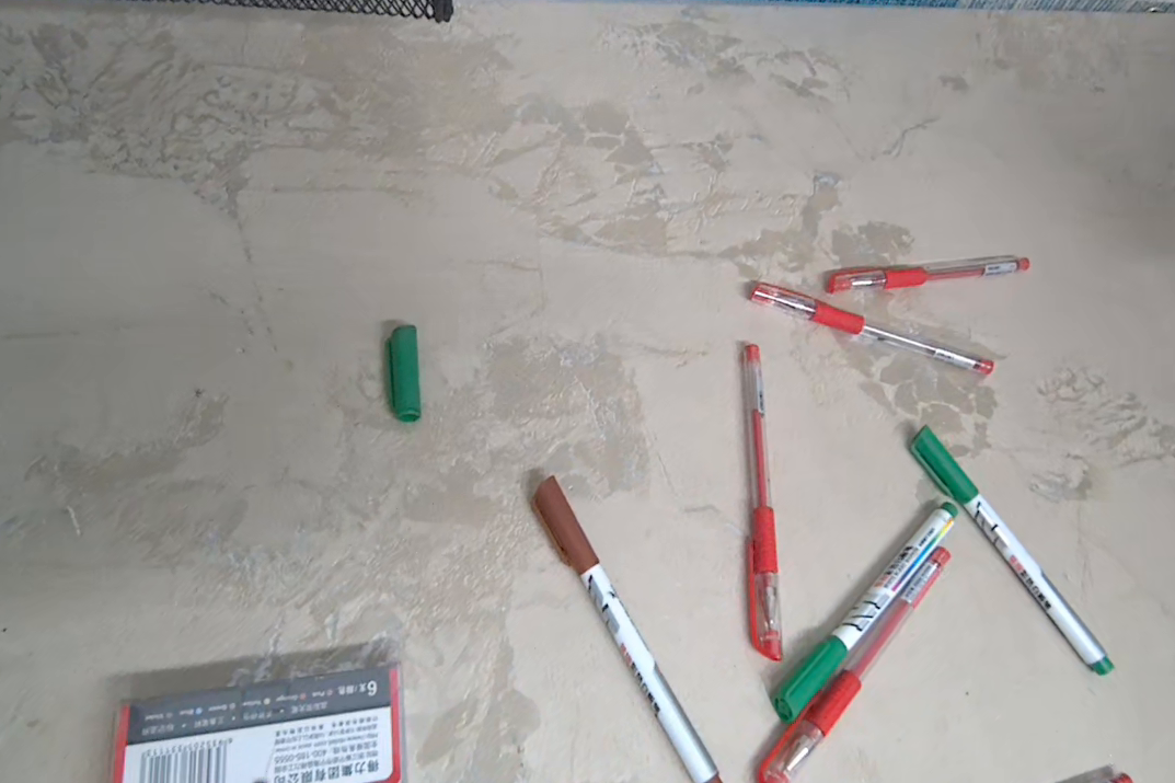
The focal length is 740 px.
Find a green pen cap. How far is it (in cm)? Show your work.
Location: (404, 358)
Edge pixels: (401, 325), (405, 421)
Apparent size = √((405 − 401)² + (421 − 325)²) = 96 px
Actual size ≈ 4.1 cm
Distance = focal length × actual size ÷ apparent size = 740 × 4.1 ÷ 96 = 31.6 cm
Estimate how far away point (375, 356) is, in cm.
33.9
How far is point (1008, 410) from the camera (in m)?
0.42
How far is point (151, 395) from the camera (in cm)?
30.8
